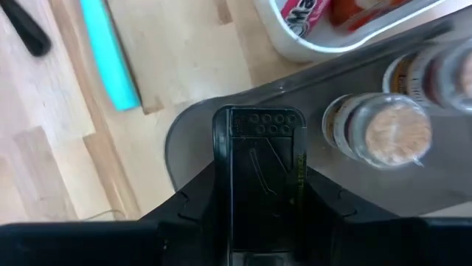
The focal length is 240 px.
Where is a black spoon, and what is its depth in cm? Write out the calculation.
Pixel: (37, 41)
Endpoints: (17, 31), (33, 20)
Apparent size = √((33 − 17)² + (31 − 20)²) = 19 px
Physical size ≈ 1.6 cm
Depth = focal length × physical size ÷ apparent size = 240 × 1.6 ÷ 19 = 20.2 cm
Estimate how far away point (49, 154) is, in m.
0.20
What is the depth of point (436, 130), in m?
0.17
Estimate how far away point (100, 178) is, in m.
0.20
